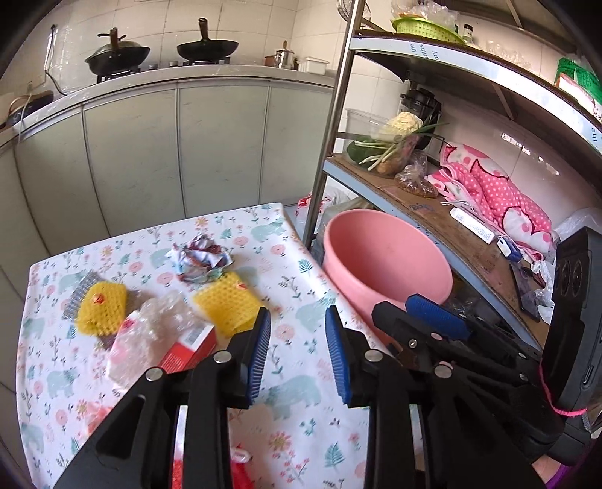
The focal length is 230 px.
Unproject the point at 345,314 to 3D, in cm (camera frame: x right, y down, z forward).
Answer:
(5.7, 7.3, 27.8)

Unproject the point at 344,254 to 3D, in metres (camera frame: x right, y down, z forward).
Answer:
(0.086, -0.002, 0.438)

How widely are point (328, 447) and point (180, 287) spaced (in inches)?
10.18

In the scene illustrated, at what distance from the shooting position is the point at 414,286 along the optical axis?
430 mm

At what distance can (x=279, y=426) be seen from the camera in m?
0.176

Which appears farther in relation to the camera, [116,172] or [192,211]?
[192,211]

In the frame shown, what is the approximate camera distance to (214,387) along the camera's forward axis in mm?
61

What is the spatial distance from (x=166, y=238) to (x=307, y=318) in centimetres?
25.4

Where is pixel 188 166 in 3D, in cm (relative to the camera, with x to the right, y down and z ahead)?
(-48.0, -38.7, 87.3)

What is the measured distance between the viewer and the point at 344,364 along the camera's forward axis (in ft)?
0.254

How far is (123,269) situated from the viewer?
275 millimetres

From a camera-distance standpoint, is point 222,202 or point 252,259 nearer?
point 252,259

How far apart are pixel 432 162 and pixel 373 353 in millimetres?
862

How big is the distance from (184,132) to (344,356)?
99.6 cm

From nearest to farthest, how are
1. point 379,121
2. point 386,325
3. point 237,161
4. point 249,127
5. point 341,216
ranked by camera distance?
point 386,325
point 341,216
point 379,121
point 249,127
point 237,161

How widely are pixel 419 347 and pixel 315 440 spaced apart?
0.480 feet

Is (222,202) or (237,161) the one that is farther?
(222,202)

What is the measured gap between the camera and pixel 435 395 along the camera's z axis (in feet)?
0.183

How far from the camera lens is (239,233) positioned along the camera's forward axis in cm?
37.5

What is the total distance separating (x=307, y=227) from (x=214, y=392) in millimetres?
797

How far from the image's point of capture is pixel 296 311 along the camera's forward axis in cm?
28.4

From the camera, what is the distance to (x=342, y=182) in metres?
0.635

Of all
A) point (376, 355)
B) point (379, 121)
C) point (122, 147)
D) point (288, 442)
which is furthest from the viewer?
point (122, 147)
